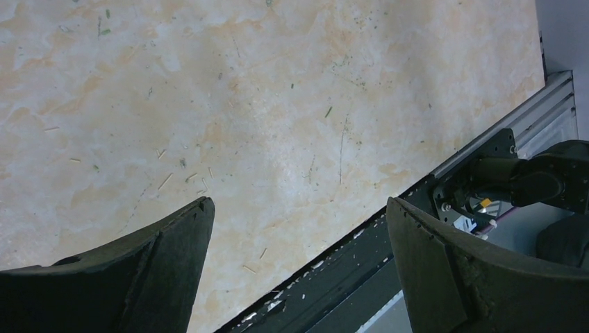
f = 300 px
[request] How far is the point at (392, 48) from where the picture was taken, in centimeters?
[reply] 36 cm.
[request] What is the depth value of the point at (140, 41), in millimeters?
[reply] 240 mm.
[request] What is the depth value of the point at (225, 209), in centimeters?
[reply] 29 cm.
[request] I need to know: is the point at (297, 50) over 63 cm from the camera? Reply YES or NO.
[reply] NO.
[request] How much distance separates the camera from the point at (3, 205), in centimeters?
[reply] 21 cm.
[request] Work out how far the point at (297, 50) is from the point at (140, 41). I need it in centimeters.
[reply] 14 cm.
